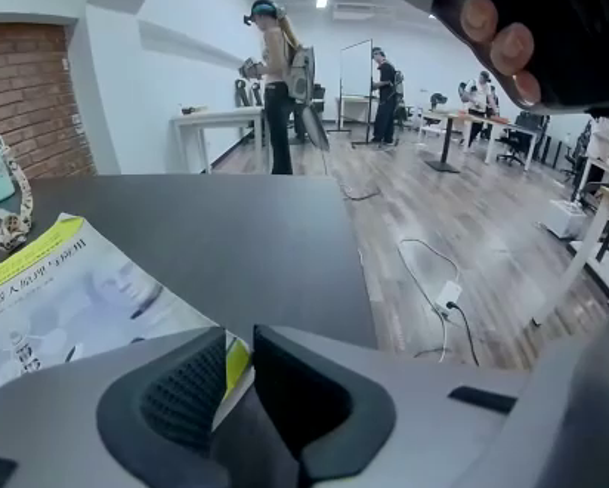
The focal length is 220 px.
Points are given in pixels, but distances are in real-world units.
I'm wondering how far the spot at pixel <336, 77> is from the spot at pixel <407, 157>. Around 3.204 m
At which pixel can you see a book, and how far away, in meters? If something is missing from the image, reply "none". <48, 318>, 0.097 m
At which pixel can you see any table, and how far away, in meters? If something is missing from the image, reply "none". <253, 229>, 0.235 m
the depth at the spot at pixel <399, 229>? Around 1.827 m
